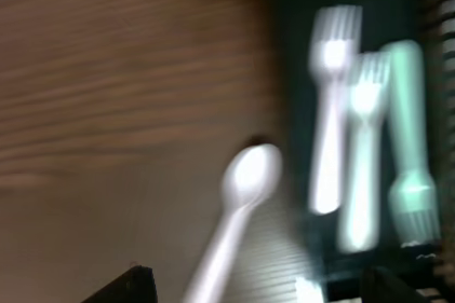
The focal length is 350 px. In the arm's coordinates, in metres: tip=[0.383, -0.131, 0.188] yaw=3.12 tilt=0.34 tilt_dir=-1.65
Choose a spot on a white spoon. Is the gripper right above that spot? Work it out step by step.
White spoon: pixel (253, 173)
Where the gripper would land: (248, 174)
Error right in the picture ≈ 0.005 m
Error up in the picture ≈ 0.001 m
Picture right, in the arm's axes = (cos(yaw), sin(yaw)) = (cos(3.12), sin(3.12)) = (-1.000, 0.022)
Picture up, in the arm's axes = (-sin(yaw), cos(yaw)) = (-0.022, -1.000)
Move = error right × picture right + error up × picture up = 0.005 × (-1.000, 0.022) + 0.001 × (-0.022, -1.000) = (-0.005, -0.001) m
New position = tip + move = (0.383, -0.131) + (-0.005, -0.001) = (0.378, -0.132) m
Length of the move = √((-0.005)² + (-0.001)²) = 0.005 m
Lined up (within 0.02 m)? 0.005 < 0.02, so yes
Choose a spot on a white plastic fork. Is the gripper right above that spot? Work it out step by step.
White plastic fork: pixel (334, 46)
Where the gripper would land: (248, 174)
Error right in the picture ≈ 0.067 m
Error up in the picture ≈ 0.101 m
Picture right, in the arm's axes = (cos(yaw), sin(yaw)) = (cos(3.12), sin(3.12)) = (-1.000, 0.022)
Picture up, in the arm's axes = (-sin(yaw), cos(yaw)) = (-0.022, -1.000)
Move = error right × picture right + error up × picture up = 0.067 × (-1.000, 0.022) + 0.101 × (-0.022, -1.000) = (-0.069, -0.100) m
New position = tip + move = (0.383, -0.131) + (-0.069, -0.100) = (0.314, -0.231) m
Length of the move = √((-0.069)² + (-0.100)²) = 0.121 m
Lined up (within 0.02 m)? 0.121 ≥ 0.02, so no
